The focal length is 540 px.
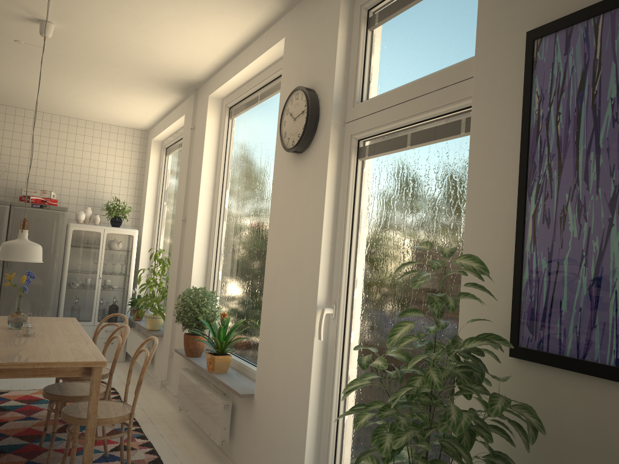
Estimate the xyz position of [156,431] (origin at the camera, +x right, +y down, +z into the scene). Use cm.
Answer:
(-114, 152, 400)

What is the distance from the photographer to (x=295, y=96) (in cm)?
299

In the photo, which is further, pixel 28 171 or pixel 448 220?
pixel 28 171

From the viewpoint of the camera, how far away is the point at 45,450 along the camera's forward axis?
11.3 ft

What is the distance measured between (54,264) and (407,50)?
197 inches

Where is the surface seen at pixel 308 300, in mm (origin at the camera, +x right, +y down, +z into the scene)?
(-5, 373, 2758)

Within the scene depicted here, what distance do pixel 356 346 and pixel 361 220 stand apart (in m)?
1.12

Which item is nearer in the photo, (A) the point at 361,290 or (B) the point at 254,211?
(A) the point at 361,290

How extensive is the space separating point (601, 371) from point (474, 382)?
0.32 meters

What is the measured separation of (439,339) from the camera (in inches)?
81.0

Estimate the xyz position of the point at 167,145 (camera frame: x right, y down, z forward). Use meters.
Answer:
(-1.76, -1.02, 6.67)

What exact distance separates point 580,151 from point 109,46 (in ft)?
12.4

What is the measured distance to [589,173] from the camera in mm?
1432

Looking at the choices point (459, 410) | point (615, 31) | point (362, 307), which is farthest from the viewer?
point (362, 307)

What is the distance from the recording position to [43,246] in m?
5.93

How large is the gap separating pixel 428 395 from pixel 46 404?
4009mm

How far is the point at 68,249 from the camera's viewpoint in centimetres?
611

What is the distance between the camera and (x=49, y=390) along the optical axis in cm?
335

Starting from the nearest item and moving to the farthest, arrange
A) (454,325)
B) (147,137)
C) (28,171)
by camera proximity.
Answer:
(454,325)
(28,171)
(147,137)

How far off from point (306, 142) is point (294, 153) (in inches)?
8.0

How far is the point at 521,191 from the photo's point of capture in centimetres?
162

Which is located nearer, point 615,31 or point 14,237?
point 615,31

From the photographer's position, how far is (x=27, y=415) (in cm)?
411
